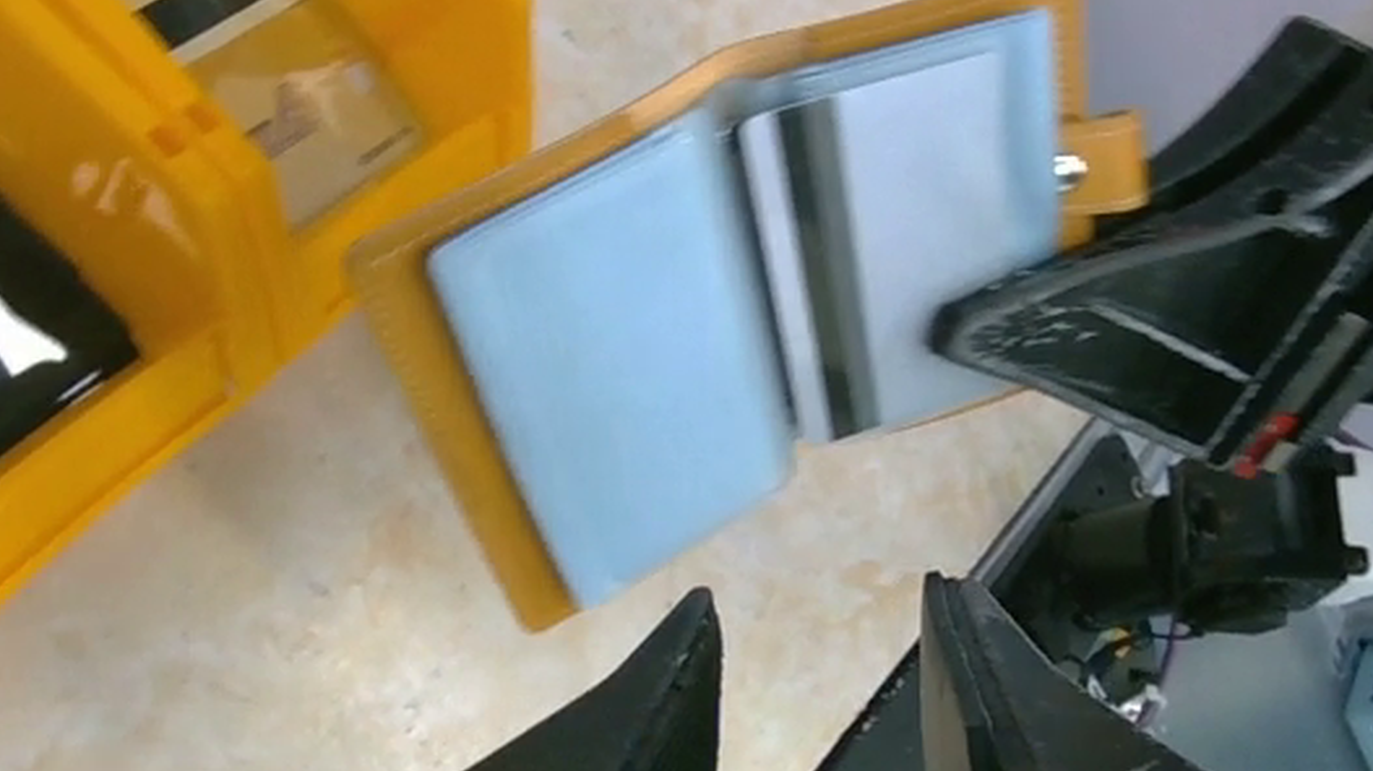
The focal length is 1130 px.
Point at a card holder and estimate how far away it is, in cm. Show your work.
Pixel: (652, 308)
Opposite edges: (432, 446), (1083, 106)
Size in pixels = sqrt((1083 - 432)^2 + (446 - 106)^2) = 734 px
Actual size: about 15.3 cm
Depth = focal length * actual size / size in pixels = 1130 * 15.3 / 734 = 23.6 cm
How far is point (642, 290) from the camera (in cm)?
21.8
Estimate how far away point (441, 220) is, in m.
0.189
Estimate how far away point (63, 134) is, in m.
0.259
